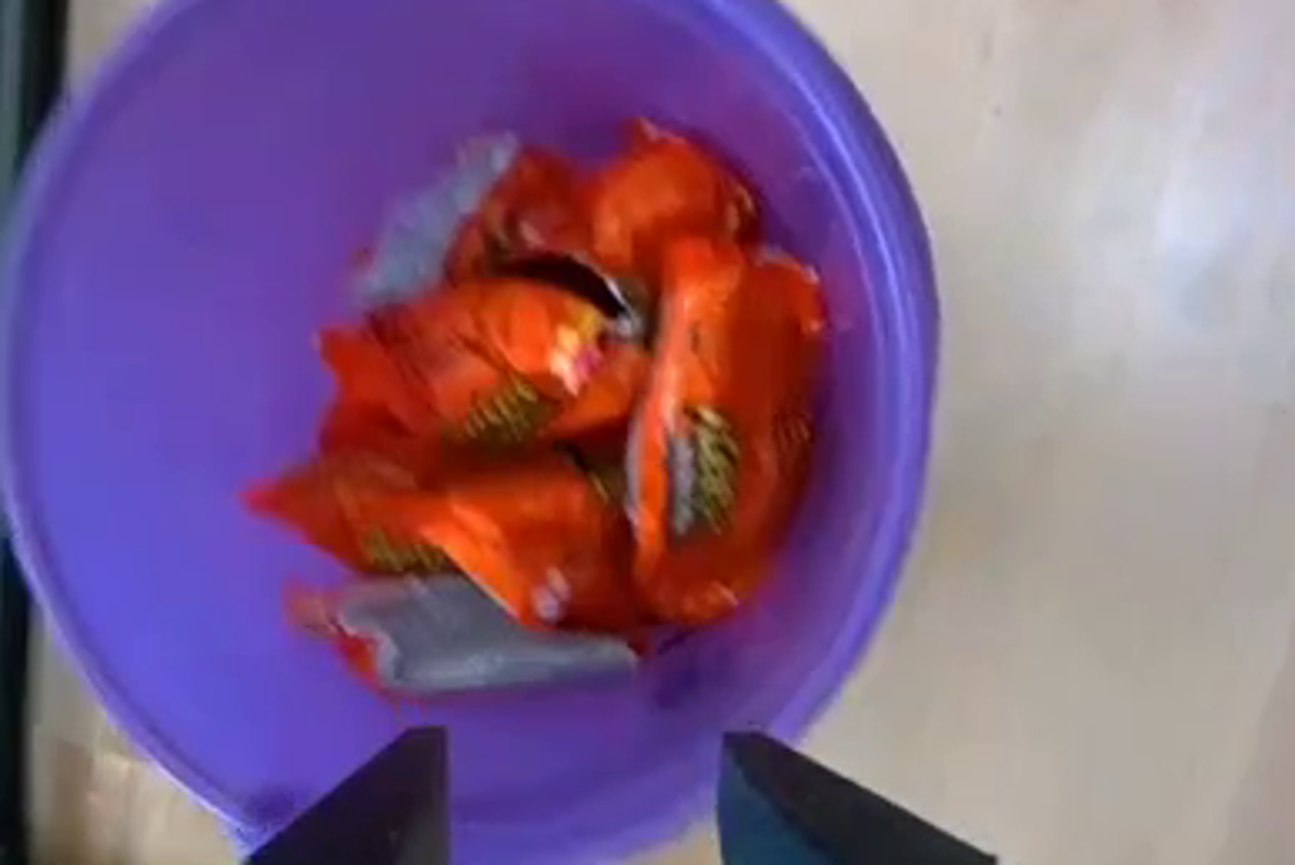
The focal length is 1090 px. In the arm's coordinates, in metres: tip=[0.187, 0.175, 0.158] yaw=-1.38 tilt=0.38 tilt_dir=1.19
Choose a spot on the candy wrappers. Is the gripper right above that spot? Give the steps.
Candy wrappers: at (549, 445)
Spot straight below the gripper: (722, 607)
Gap right in the picture ≈ -0.034 m
Gap up in the picture ≈ 0.031 m
Picture right, in the arm's axes = (cos(yaw), sin(yaw)) = (cos(-1.38), sin(-1.38)) = (0.190, -0.982)
Picture up, in the arm's axes = (-sin(yaw), cos(yaw)) = (0.982, 0.190)
Move = gap right × picture right + gap up × picture up = -0.034 × (0.190, -0.982) + 0.031 × (0.982, 0.190) = (0.024, 0.039) m
New position = tip + move = (0.187, 0.175) + (0.024, 0.039) = (0.211, 0.214) m
Length of the move = √(0.024² + 0.039²) = 0.046 m
Lined up (within 0.02 m)? 0.046 ≥ 0.02, so no
